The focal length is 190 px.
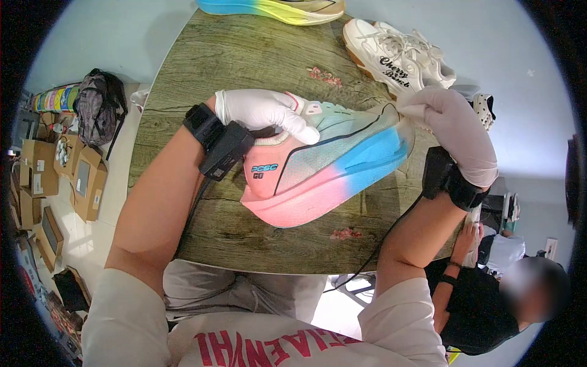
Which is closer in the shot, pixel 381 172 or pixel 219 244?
pixel 381 172

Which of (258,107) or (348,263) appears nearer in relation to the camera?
(258,107)

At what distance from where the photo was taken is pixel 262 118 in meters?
0.195

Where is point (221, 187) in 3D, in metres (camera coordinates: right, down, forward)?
(-0.107, 0.009, 0.265)

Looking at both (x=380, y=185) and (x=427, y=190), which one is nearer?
(x=427, y=190)

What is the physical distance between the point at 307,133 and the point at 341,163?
2.11 inches

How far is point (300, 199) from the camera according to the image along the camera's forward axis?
0.215m

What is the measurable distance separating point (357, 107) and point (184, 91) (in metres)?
0.307

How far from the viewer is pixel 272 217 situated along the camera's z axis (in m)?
0.218

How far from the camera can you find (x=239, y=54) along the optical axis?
260mm

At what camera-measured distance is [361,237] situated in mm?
329

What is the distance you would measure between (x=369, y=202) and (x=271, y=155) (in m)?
0.218

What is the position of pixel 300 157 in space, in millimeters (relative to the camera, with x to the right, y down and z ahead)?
(7, -26, 213)

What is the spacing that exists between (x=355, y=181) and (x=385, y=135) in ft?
0.235

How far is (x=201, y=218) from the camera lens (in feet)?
0.845

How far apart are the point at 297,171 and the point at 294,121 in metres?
0.056

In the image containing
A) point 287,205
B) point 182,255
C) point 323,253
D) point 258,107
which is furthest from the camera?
point 323,253

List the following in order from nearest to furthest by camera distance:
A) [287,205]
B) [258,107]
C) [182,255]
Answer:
[258,107] → [287,205] → [182,255]

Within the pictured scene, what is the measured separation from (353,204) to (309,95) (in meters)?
0.207

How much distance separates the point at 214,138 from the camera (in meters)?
0.202

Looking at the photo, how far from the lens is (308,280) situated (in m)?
0.394

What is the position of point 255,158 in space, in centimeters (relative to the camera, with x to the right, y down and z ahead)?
(-4.3, -2.6, 21.2)

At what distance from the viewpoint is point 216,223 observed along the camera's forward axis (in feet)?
0.865
